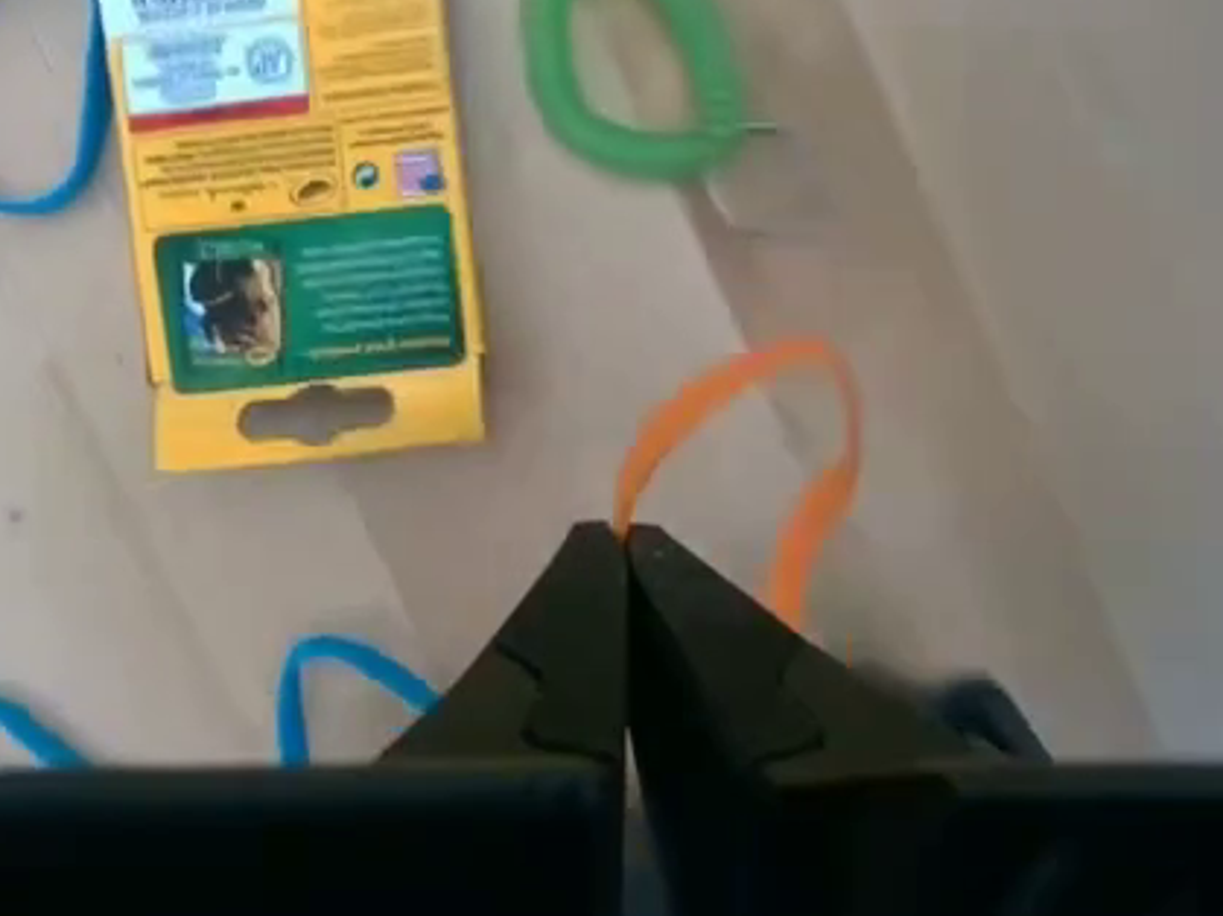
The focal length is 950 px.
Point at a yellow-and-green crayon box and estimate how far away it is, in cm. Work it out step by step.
Pixel: (310, 208)
Edges: (128, 198), (462, 158)
Apparent size = √((462 − 128)² + (198 − 158)²) = 336 px
Actual size ≈ 7.0 cm
Distance from the camera = focal length × actual size ÷ apparent size = 950 × 7.0 ÷ 336 = 19.8 cm
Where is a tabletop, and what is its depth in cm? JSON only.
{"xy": [1128, 266], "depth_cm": 19.9}
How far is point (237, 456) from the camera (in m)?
0.195
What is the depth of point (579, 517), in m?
0.209
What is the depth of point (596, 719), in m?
0.063
